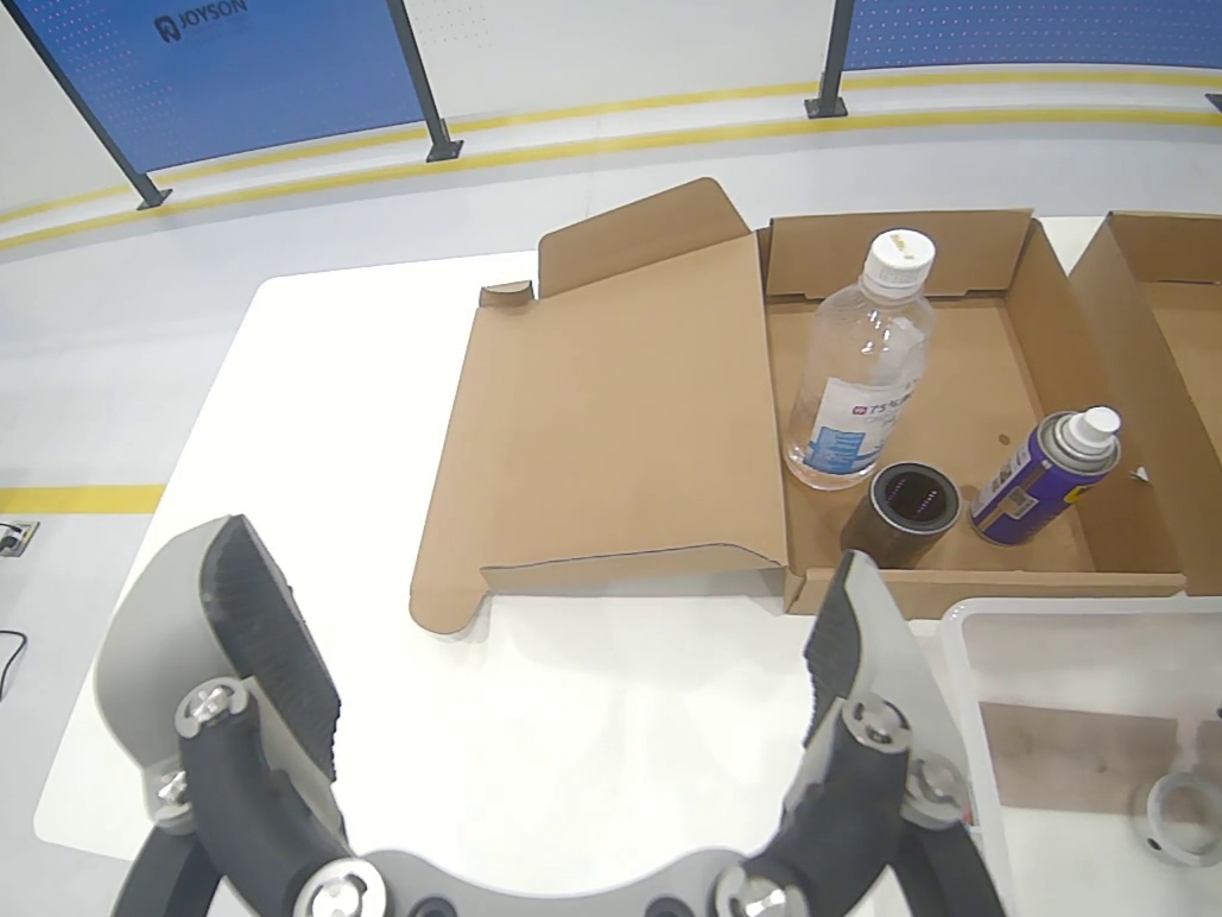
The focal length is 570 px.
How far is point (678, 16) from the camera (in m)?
1.854
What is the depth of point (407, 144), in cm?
233.1
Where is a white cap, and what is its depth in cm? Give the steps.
Pixel: (901, 257)
Opposite edges: (887, 297), (909, 231)
Size in the image = √((909 - 887)² + (297 - 231)²) = 70 px
Actual size ≈ 3.3 cm
Distance = focal length · actual size / size in the image = 570 · 3.3 / 70 = 26.9 cm
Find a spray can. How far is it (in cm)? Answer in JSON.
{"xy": [1076, 448], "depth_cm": 29.4}
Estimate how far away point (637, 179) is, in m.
1.976
